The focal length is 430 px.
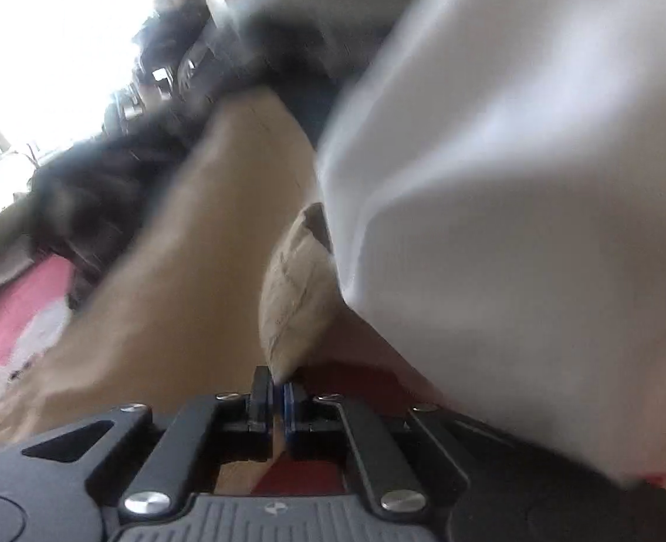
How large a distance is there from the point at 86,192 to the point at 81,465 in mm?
288

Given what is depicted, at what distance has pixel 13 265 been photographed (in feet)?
1.45

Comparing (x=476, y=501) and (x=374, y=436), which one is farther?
(x=374, y=436)

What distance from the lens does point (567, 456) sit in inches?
2.81

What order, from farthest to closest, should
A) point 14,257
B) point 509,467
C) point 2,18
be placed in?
point 2,18
point 14,257
point 509,467

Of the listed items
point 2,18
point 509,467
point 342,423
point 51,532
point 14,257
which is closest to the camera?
point 51,532

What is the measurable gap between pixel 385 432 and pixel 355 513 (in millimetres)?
27

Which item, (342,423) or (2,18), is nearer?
(342,423)

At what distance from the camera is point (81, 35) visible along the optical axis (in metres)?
1.87

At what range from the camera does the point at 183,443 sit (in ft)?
0.24

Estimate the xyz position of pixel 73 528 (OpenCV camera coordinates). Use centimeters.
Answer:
(-3.4, 3.5, 4.5)

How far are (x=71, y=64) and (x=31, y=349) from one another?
2.35 metres

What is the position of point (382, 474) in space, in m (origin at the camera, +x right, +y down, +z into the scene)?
(0.009, 0.033, 0.067)

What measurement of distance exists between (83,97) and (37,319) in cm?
227.9

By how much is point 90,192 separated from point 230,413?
269mm

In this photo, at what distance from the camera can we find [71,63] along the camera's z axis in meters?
1.94

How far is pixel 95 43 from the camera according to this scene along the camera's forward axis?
6.262ft

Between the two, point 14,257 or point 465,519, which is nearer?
point 465,519

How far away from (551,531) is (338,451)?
0.05 meters

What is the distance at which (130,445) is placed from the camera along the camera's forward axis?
73 mm

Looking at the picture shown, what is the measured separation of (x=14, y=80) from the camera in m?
1.83

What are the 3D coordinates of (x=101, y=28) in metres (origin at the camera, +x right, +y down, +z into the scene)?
(-1.194, -1.311, 1.855)

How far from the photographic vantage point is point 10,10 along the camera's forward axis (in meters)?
1.64
